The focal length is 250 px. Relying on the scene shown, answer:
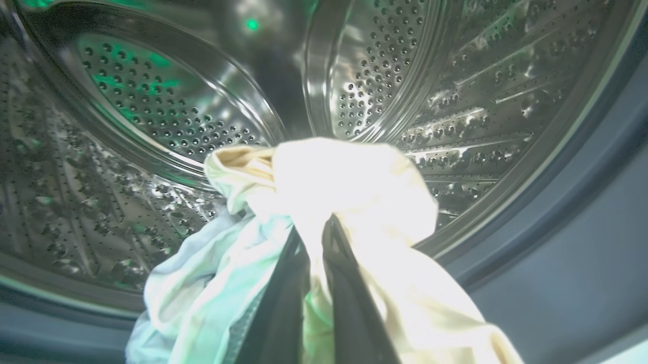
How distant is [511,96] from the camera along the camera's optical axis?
0.850 ft

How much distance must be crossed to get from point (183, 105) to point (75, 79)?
0.12 metres

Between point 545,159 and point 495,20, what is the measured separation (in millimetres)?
217

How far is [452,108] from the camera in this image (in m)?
0.33

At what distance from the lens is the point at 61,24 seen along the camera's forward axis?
0.25 meters

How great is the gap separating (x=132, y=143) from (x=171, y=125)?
0.190 ft

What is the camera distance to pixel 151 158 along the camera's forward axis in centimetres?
36.9

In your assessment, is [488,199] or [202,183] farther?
[202,183]

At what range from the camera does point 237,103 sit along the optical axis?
0.36 metres

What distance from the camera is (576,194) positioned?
0.409 feet

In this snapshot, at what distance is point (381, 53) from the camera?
365mm

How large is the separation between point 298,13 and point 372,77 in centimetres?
13.9

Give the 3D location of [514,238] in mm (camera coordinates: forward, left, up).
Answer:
(147, -115, -39)

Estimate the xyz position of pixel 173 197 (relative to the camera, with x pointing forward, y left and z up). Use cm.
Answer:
(35.8, 21.3, -3.4)

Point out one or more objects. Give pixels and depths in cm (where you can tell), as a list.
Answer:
- blue-grey ring (582, 201)
- drum (152, 116): 35.5 cm
- clothes (355, 186)

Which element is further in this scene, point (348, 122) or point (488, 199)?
point (348, 122)

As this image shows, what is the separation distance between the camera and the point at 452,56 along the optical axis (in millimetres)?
338

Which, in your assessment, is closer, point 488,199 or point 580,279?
point 580,279
